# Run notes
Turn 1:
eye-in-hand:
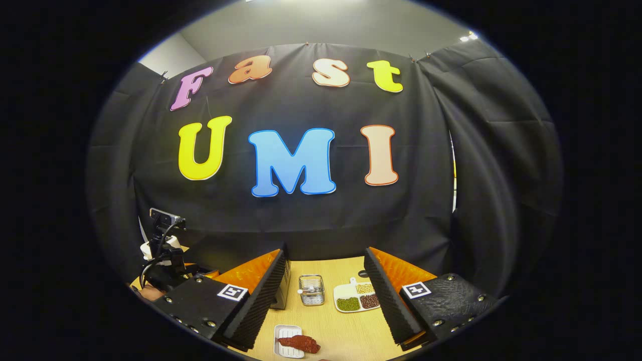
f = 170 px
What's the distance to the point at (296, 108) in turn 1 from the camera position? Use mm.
590
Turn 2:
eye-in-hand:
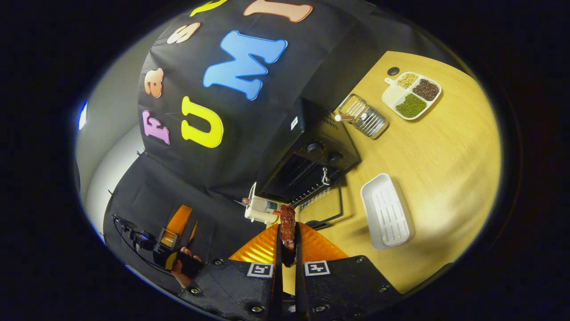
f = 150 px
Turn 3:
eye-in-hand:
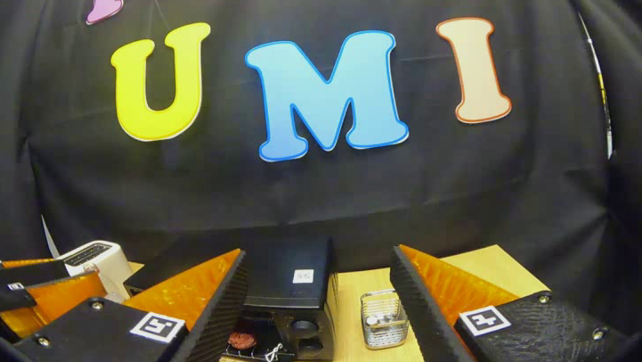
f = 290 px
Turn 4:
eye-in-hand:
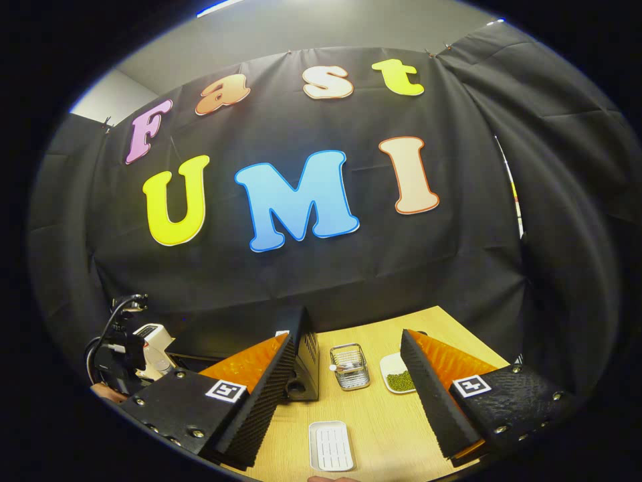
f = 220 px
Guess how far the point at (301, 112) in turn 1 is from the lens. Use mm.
594
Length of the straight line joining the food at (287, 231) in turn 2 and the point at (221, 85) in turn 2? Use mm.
654
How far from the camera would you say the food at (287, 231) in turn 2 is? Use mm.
100
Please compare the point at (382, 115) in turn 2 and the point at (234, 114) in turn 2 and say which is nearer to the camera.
point at (382, 115) in turn 2
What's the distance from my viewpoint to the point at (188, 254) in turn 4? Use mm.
610
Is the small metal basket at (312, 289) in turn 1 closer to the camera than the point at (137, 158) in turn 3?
yep
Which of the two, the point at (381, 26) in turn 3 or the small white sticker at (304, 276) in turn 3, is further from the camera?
point at (381, 26) in turn 3
